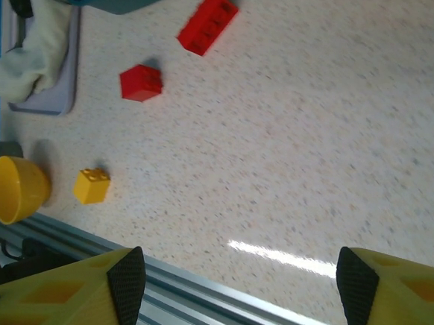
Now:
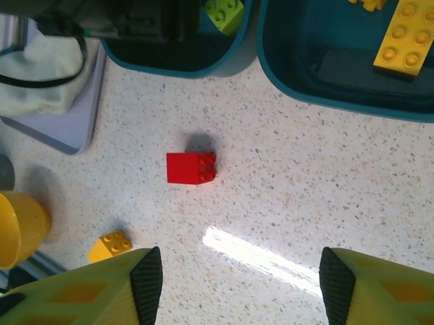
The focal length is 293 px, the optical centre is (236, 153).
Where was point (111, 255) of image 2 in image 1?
[89, 183]
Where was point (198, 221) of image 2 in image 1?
[155, 134]
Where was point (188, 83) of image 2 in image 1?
[135, 23]
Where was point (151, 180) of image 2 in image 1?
[118, 114]
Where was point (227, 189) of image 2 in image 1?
[172, 96]
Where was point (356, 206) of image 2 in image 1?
[266, 67]
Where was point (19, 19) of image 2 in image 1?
[19, 24]
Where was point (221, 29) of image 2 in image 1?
out of view
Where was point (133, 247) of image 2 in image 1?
[111, 180]
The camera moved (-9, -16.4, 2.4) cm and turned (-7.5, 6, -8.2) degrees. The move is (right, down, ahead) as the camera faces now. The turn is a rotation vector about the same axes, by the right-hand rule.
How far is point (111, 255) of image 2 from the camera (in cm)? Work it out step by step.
Same point in image 1: (89, 183)
Lens distortion: small
Without the rotation = (89, 183) rotated by (7.5, -6, 8.2) degrees = (48, 120)
Parallax in y = 120 - 255 = -135 px
Pixels from centre = 120 - 153 = -33 px
Depth = (focal length × move down - pixels from centre × move ahead) / parallax = (293 × (-16.4) - (-33) × 2.4) / (-135) = (-4805.2 - (-79.2)) / (-135) = -4726 / (-135) = 35.0 cm
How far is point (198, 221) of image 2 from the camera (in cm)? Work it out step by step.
Same point in image 1: (155, 134)
Lens distortion: small
Without the rotation = (155, 134) rotated by (7.5, -6, 8.2) degrees = (126, 79)
Parallax in y = 79 - 221 = -142 px
Pixels from centre = 79 - 153 = -74 px
Depth = (focal length × move down - pixels from centre × move ahead) / parallax = (293 × (-16.4) - (-74) × 2.4) / (-142) = (-4805.2 - (-177.6)) / (-142) = -4627.6 / (-142) = 32.6 cm
